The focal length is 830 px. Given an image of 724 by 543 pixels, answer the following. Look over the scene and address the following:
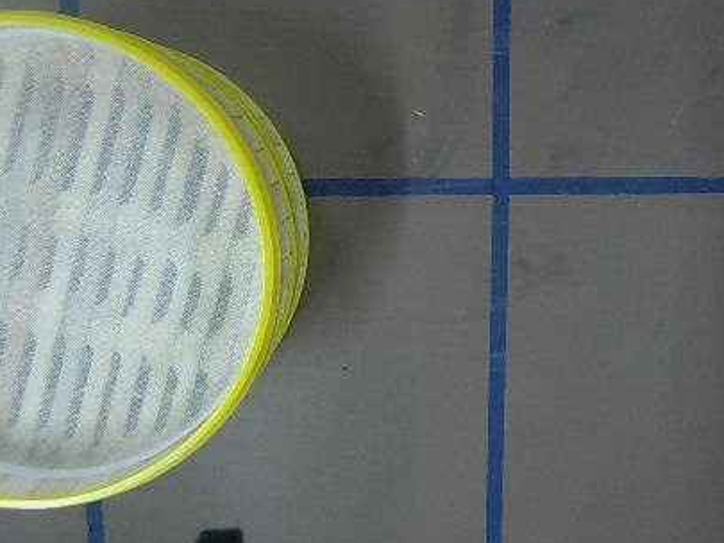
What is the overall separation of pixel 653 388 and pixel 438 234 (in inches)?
6.46

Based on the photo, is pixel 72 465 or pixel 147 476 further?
pixel 72 465

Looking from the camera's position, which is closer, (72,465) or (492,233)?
(72,465)

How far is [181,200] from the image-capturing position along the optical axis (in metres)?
0.397

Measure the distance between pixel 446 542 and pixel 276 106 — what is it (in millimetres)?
287

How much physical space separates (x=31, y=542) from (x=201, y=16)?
0.334 m

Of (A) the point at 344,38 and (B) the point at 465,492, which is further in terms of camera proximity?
(B) the point at 465,492

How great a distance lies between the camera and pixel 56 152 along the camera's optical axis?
39.5 cm

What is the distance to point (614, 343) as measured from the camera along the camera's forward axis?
0.495 metres

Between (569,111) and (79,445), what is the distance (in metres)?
0.316

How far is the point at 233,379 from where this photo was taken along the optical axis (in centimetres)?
41.2

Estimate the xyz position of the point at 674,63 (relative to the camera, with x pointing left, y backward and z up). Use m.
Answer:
(-0.181, -0.461, 0.121)

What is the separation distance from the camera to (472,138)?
0.474 meters

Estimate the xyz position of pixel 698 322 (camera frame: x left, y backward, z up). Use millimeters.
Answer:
(-205, -490, -31)

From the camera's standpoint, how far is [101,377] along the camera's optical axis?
416 millimetres

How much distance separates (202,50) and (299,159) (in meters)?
0.081

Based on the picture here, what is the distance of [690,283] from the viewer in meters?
0.486

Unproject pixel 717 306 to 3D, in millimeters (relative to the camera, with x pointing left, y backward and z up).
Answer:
(-216, -488, -22)

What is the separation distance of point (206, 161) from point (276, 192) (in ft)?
0.117

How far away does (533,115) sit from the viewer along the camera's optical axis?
47.0cm

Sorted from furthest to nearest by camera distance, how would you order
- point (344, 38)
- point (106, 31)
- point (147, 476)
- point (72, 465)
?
point (344, 38) > point (72, 465) > point (147, 476) > point (106, 31)

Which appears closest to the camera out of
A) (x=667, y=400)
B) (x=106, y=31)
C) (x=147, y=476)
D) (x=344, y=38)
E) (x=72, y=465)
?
(x=106, y=31)

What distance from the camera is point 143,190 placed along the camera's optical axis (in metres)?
0.397
